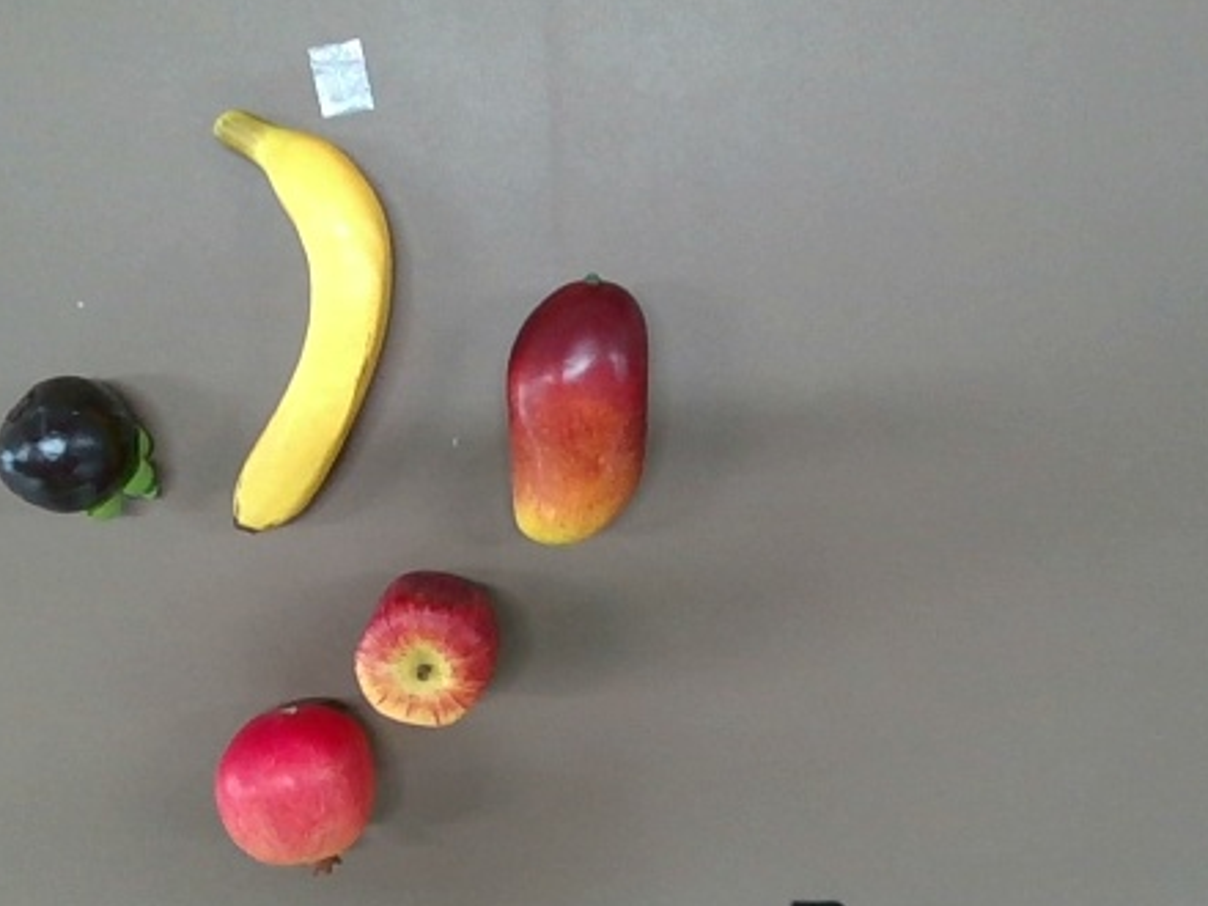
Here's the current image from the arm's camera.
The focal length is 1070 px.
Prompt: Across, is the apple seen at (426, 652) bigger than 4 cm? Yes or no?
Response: yes

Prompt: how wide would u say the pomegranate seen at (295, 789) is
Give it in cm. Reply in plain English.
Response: The pomegranate seen at (295, 789) is roughly 7.7 cm across.

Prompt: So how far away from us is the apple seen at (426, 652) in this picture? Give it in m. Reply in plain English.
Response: Measured from the camera, the apple seen at (426, 652) is 0.492 m away.

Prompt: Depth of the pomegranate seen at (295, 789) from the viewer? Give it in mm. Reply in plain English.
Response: In this image, the depth of the pomegranate seen at (295, 789) is roughly 509 mm.

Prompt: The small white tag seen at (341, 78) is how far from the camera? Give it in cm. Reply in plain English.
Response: From the viewpoint of this photo, the small white tag seen at (341, 78) is 47.4 cm away.

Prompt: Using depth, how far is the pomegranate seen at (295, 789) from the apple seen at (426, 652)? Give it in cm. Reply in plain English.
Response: A string stretched from the pomegranate seen at (295, 789) to the apple seen at (426, 652) would measure 9.6 cm.

